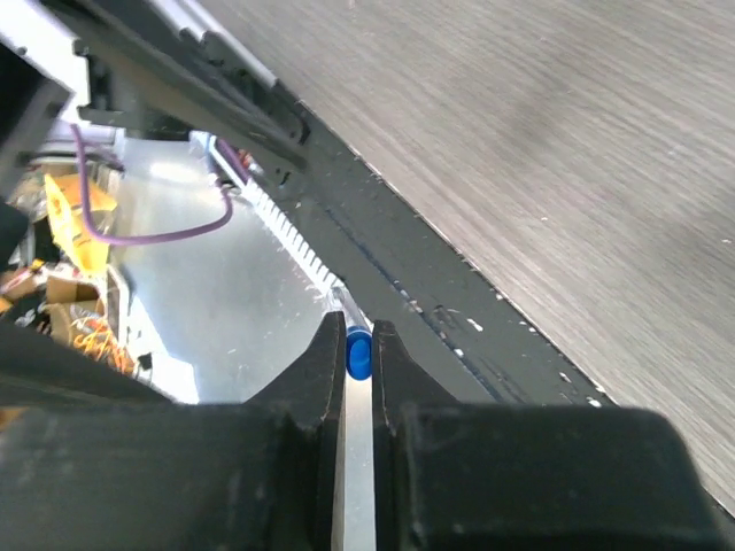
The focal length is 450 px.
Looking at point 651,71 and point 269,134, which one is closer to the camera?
point 269,134

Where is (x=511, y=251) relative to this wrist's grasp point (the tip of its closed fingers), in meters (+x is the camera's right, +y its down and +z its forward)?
(0.098, -0.033, 0.151)

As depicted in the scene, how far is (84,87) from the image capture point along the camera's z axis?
0.343 metres

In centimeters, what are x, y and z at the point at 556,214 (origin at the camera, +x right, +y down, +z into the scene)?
(11.6, -3.8, 27.7)

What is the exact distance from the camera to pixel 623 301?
25.9cm

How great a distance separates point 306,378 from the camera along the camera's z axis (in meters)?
0.092

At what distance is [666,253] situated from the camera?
24.1cm

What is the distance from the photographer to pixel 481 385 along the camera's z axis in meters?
0.329

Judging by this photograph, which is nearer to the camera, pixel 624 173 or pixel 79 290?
pixel 624 173

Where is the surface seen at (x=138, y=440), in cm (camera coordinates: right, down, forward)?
(-1.7, 1.2, 3.2)

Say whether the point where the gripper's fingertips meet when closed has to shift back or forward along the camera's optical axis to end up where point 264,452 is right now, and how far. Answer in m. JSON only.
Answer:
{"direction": "back", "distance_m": 0.107}

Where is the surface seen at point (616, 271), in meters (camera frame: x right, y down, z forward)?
(0.143, -0.002, 0.259)

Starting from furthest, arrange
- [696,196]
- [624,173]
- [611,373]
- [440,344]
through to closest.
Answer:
[440,344] > [611,373] > [624,173] > [696,196]

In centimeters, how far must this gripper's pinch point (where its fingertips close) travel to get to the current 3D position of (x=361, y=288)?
24.8

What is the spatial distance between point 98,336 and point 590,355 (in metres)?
3.545

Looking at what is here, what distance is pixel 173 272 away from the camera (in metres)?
0.646

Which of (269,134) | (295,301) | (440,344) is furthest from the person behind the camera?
(295,301)

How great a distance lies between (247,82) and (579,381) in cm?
39.7

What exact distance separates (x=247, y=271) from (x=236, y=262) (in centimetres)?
2.5

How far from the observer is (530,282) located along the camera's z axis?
295 mm

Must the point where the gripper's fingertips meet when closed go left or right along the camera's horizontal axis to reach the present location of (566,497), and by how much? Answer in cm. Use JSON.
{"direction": "right", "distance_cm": 1.6}

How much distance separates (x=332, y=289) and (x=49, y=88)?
0.283m

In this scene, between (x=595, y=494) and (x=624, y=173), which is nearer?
(x=595, y=494)

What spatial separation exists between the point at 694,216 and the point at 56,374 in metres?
0.287

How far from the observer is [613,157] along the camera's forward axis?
0.251 m

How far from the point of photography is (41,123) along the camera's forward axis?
16.6cm

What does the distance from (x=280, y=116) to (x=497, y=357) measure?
0.296 meters
